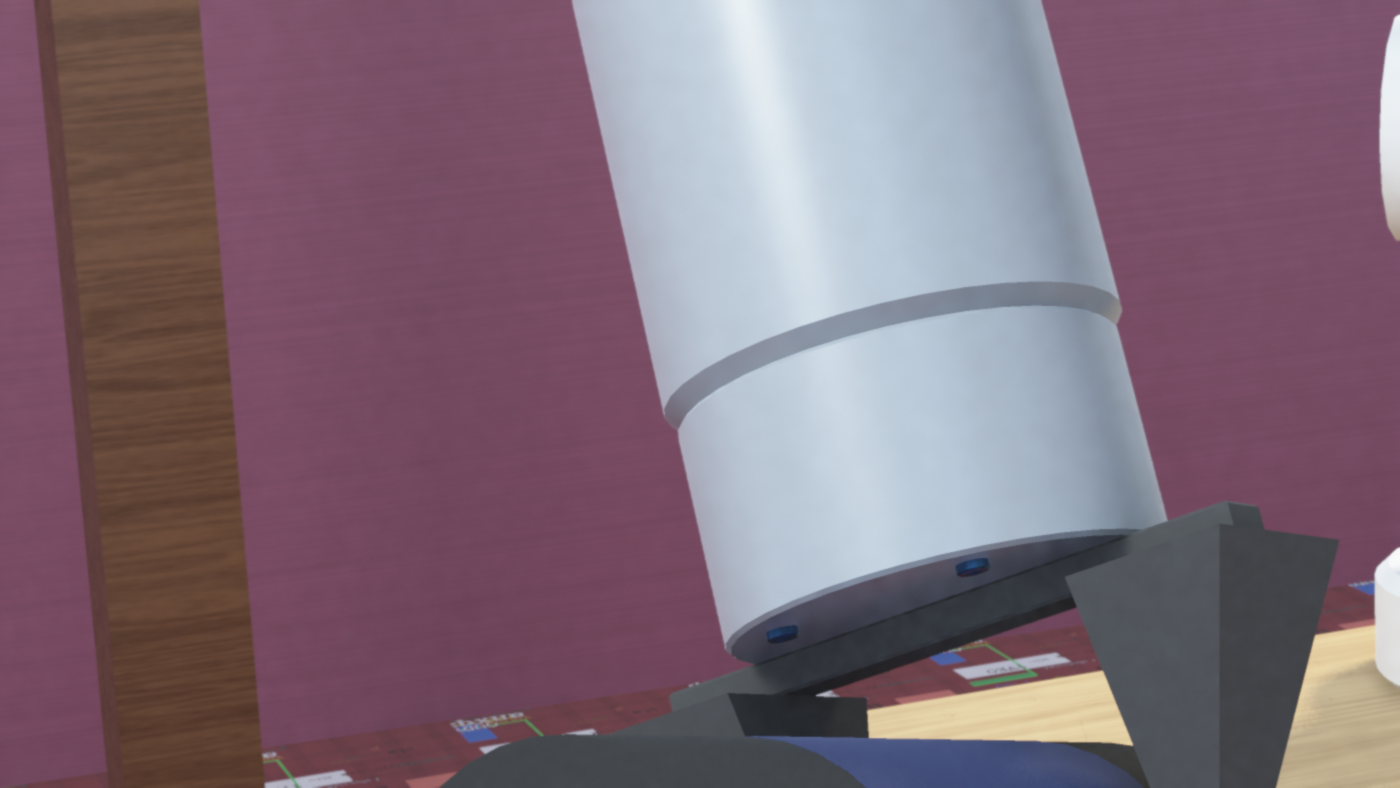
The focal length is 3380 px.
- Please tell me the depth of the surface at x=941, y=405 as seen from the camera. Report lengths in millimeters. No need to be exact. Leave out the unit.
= 485
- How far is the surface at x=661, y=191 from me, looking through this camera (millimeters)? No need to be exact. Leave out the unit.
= 509
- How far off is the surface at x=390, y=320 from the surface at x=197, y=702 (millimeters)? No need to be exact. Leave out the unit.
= 956
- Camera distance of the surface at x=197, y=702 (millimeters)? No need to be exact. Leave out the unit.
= 2512
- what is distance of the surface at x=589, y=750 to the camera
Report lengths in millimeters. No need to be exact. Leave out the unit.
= 406
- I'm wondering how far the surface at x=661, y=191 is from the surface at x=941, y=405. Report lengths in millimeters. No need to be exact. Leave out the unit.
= 57
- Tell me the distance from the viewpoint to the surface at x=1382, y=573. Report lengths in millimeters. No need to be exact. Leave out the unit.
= 1001
